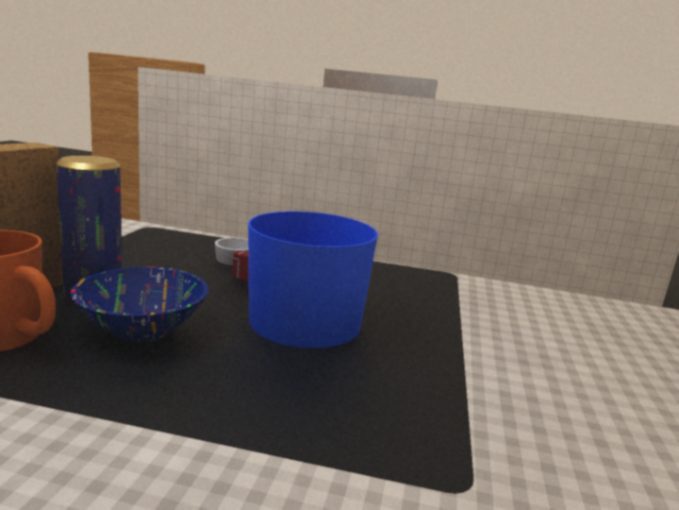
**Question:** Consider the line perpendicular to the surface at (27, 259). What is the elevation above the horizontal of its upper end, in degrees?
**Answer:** 2 deg

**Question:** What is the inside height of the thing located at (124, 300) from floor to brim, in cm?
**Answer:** 3 centimetres

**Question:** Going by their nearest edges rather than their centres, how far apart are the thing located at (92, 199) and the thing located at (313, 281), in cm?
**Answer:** 12 centimetres

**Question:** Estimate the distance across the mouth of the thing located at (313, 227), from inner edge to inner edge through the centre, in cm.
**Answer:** 12 centimetres

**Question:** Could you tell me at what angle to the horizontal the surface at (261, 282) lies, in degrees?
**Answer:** 87 deg

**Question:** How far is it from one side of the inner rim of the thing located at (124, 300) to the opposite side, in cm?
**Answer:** 10 centimetres

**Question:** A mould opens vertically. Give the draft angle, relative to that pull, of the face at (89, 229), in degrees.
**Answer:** 0 deg

